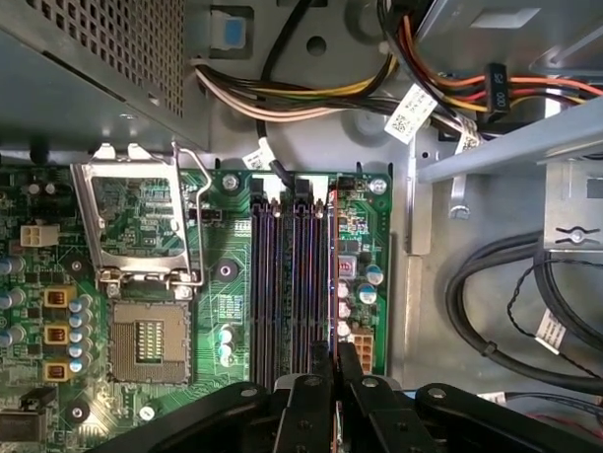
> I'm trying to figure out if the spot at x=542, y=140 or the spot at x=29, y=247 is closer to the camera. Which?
spot at x=542, y=140
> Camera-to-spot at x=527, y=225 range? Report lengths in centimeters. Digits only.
20.3
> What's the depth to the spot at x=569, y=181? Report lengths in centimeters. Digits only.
14.7
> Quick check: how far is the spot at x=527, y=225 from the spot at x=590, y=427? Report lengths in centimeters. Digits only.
11.0
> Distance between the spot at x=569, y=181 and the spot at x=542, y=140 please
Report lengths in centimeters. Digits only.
7.7
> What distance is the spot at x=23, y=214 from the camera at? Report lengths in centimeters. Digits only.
19.4
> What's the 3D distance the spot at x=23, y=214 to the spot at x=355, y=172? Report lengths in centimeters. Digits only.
16.8
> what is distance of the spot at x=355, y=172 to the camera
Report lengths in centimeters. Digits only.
20.1
